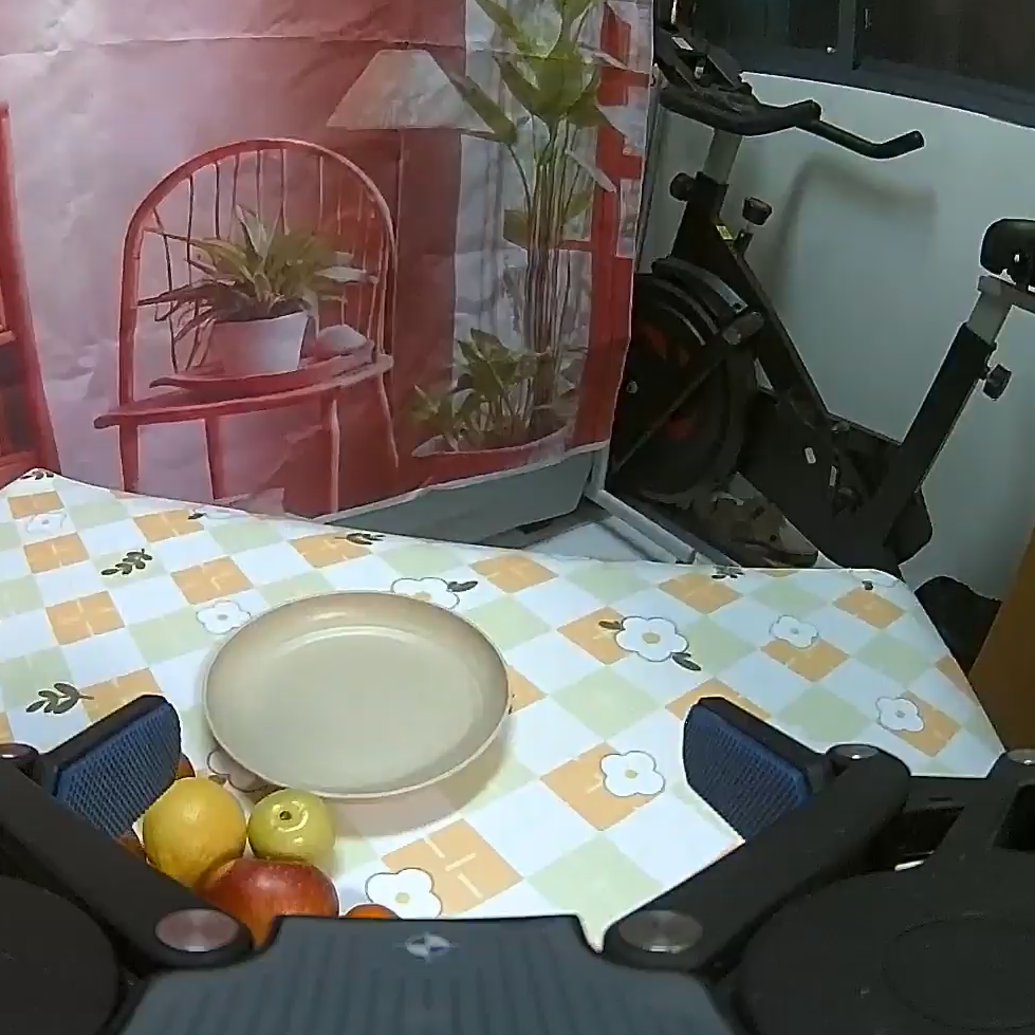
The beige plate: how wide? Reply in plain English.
From the image, the width of the beige plate is estimated at 0.196 meters.
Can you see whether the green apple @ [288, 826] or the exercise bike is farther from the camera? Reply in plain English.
From the camera's viewpoint, the farther of the green apple @ [288, 826] and the exercise bike is the exercise bike.
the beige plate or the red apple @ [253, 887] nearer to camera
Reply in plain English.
In the comparison between the beige plate and the red apple @ [253, 887], the closer to the camera is the red apple.
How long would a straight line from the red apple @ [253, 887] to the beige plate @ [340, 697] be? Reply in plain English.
The straight-line distance between the red apple @ [253, 887] and the beige plate @ [340, 697] is 0.199 meters.
